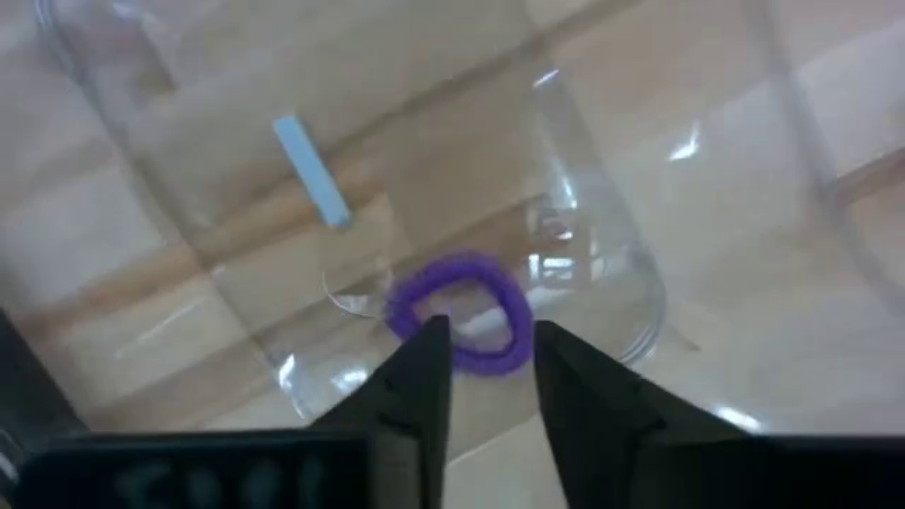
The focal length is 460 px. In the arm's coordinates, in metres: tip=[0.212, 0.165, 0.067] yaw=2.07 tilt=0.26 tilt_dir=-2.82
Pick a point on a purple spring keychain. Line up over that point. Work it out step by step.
Purple spring keychain: at (460, 314)
Spot straight below the gripper: (475, 292)
Offset right in the image ≈ -0.007 m
Offset up in the image ≈ -0.008 m
Image right, in the arm's axes = (cos(yaw), sin(yaw)) = (cos(2.07), sin(2.07)) = (-0.479, 0.878)
Image up, in the arm's axes = (-sin(yaw), cos(yaw)) = (-0.878, -0.479)
Move = offset right × image right + offset up × image up = -0.007 × (-0.479, 0.878) + (-0.008) × (-0.878, -0.479) = (0.010, -0.002) m
Goal = tip + move = (0.212, 0.165) + (0.010, -0.002) = (0.222, 0.163) m
Distance to move = √(0.010² + (-0.002)²) = 0.010 m
Lined up already (within 0.02 m)? 0.010 < 0.02, so yes
